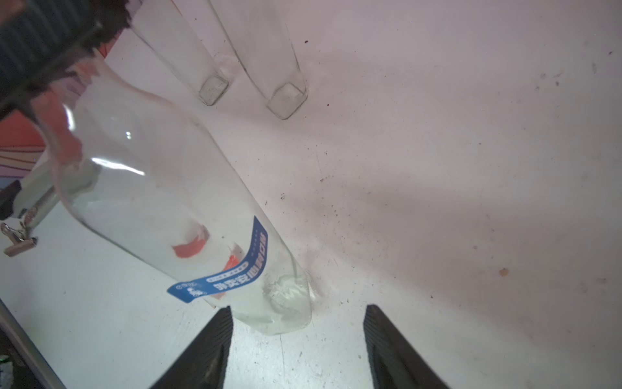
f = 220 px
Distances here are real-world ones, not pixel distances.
distance from pixel (490, 249) to pixel (502, 86) is roughly 17cm
The range from the camera to pixel (491, 70) is 25cm.
The straight-line distance between pixel (435, 219) and pixel (464, 355) is 11cm.
Along the optical axis, pixel (142, 281) is offset behind pixel (502, 86) by 6cm.
